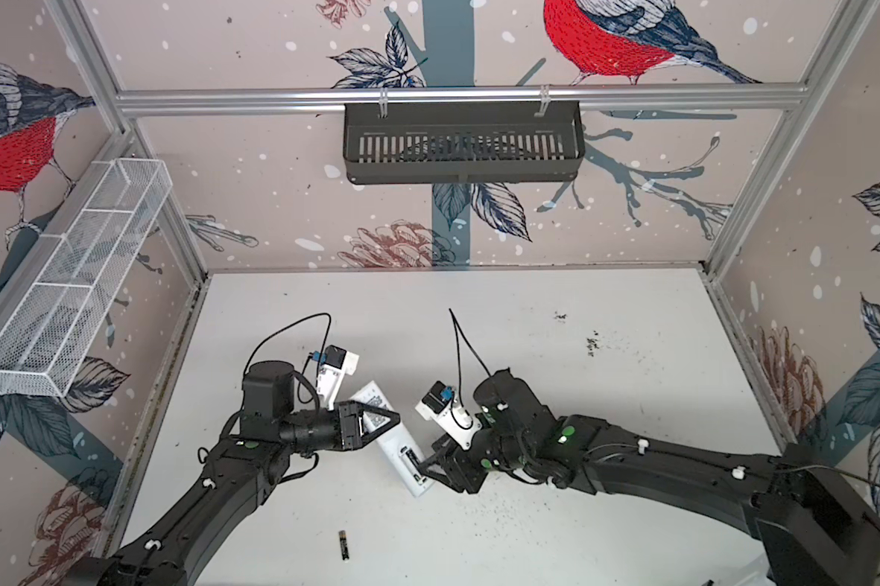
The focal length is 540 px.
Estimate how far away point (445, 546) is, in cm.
85.3
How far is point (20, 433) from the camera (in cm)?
76.4
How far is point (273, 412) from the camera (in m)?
0.68
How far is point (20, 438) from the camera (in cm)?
76.3
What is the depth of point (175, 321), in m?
1.24
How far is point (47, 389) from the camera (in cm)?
66.3
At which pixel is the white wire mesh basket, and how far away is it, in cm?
(50, 339), 73.2 cm
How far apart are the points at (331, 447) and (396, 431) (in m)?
0.10
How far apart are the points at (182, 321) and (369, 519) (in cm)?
67.1
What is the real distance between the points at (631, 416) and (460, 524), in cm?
37.3
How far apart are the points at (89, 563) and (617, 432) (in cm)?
51.7
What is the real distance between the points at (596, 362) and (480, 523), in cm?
40.3
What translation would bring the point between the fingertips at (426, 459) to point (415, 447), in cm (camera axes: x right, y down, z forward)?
-1.7, -2.0, -0.7
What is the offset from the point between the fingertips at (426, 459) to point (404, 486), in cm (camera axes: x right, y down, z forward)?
-3.3, 3.7, -1.4
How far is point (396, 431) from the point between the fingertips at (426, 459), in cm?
6.5
